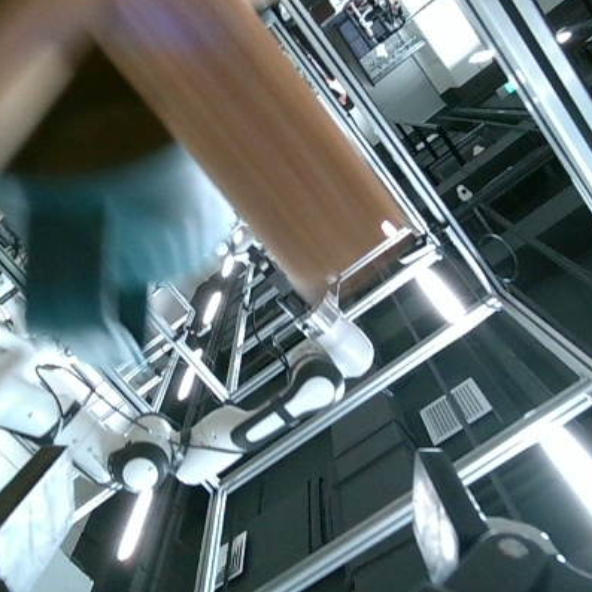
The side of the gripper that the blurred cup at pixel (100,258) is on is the left.
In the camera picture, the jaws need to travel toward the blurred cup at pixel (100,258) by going up.
